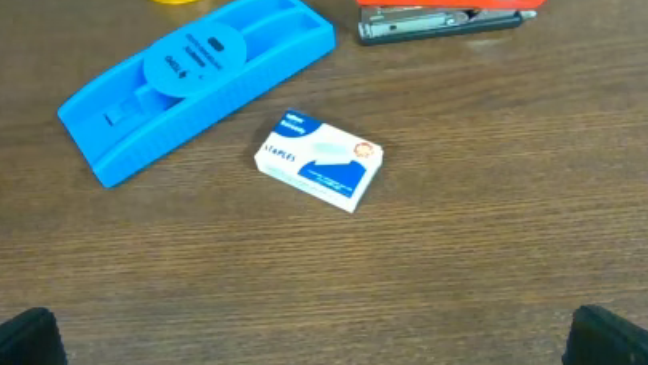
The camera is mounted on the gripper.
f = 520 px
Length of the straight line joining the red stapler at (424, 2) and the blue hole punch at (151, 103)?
~0.15 m
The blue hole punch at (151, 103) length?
~0.14 m
